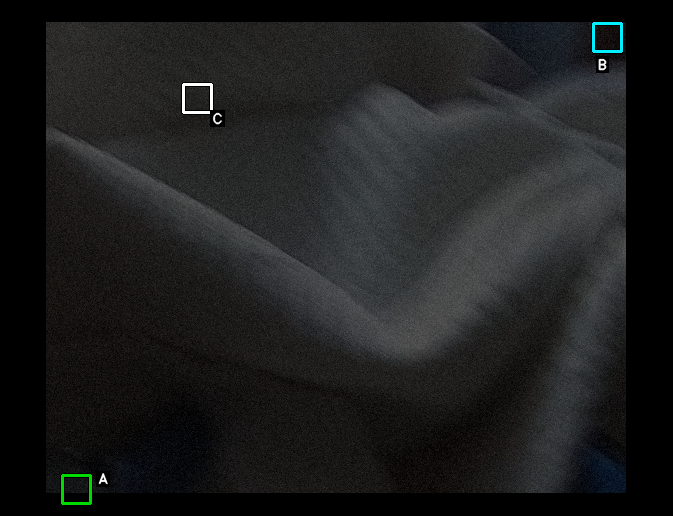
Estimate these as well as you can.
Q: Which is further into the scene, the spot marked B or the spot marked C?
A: spot marked B
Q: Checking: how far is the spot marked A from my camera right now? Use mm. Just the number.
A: 83
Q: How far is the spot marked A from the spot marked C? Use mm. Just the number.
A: 114
